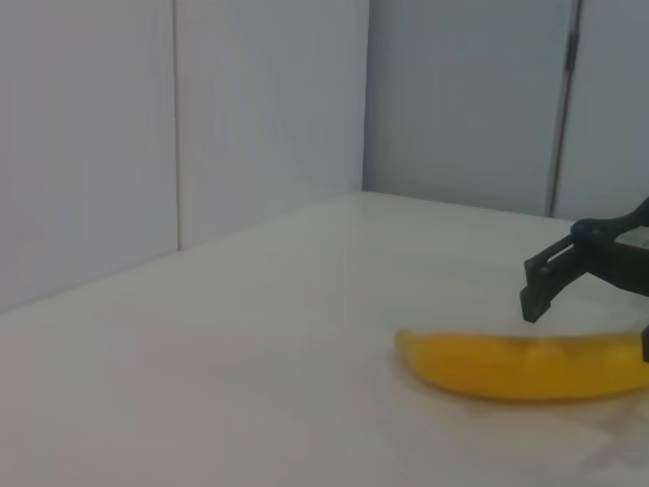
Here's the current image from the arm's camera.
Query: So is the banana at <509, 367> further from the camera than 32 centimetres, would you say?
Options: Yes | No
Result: Yes
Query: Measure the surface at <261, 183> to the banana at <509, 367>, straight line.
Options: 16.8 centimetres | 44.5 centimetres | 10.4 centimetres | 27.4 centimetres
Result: 44.5 centimetres
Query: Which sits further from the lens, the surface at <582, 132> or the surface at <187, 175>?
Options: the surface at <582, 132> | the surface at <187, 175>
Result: the surface at <582, 132>
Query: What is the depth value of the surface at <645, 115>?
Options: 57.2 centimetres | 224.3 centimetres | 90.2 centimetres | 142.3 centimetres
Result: 90.2 centimetres
